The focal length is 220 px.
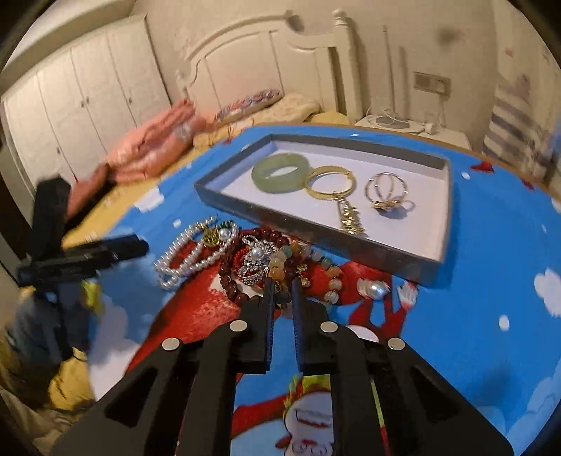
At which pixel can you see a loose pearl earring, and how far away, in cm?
(373, 289), 14.1 cm

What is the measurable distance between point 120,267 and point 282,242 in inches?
8.96

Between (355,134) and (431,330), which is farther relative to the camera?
(355,134)

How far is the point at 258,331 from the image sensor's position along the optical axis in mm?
79

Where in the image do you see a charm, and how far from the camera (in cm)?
(330, 182), 25.6 cm

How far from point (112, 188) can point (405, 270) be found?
1561 mm

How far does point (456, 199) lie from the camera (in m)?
0.19

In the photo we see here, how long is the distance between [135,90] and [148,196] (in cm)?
211.5

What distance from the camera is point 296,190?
25.8cm

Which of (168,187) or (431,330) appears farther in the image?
(168,187)

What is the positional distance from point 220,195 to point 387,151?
8.68 inches

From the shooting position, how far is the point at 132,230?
29.1 centimetres

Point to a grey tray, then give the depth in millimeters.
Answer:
(413, 261), 130 millimeters

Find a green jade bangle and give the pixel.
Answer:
[280, 173]

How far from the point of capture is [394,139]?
30.7cm

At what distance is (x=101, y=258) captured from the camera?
140 mm

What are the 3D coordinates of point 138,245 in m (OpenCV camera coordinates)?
(-0.145, 0.014, 0.182)

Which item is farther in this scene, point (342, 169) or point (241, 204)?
point (342, 169)

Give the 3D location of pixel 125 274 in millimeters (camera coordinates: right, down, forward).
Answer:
(-202, 55, 220)

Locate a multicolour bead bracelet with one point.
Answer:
(331, 281)

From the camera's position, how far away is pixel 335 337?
0.07 metres

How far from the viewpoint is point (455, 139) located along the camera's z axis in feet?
1.96

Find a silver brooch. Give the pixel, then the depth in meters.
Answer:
[254, 263], 0.176 meters
